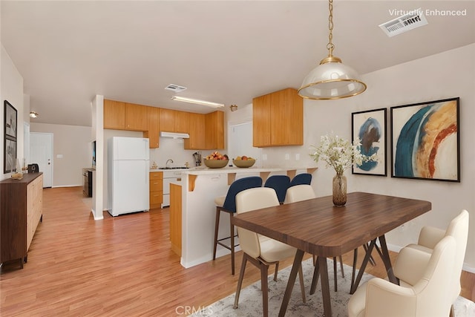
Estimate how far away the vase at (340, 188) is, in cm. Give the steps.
Edge pixels: (339, 174), (339, 206)
Physical span ≈ 25.9 cm
Apparent span = 206 − 174 = 32 px
Focal length ≈ 230 px
Distance = focal length × physical span ÷ apparent span = 230 × 25.9 ÷ 32 = 186.2 cm
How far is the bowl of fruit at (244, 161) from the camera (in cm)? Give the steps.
Edge pixels: (232, 161), (255, 161)
Physical span ≈ 31.8 cm
Apparent span = 255 − 232 = 23 px
Distance = focal length × physical span ÷ apparent span = 230 × 31.8 ÷ 23 = 318.0 cm
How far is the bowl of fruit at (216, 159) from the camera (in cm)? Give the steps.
Edge pixels: (203, 160), (228, 160)
Physical span ≈ 32.0 cm
Apparent span = 228 − 203 = 25 px
Distance = focal length × physical span ÷ apparent span = 230 × 32.0 ÷ 25 = 294.4 cm
